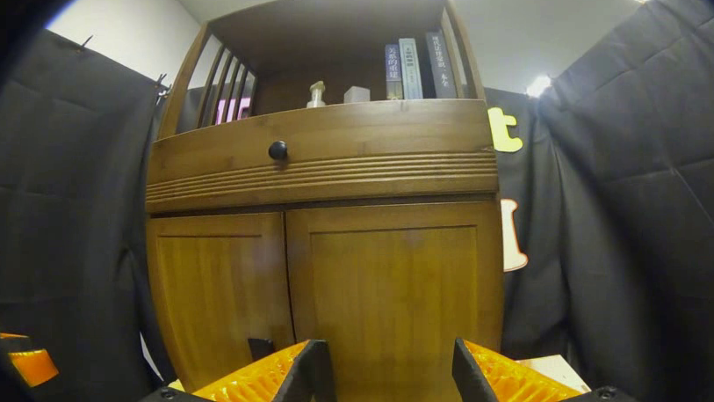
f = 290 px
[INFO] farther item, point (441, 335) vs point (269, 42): point (269, 42)
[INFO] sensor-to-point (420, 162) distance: 34.3 cm
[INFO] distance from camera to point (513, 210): 99.0 cm
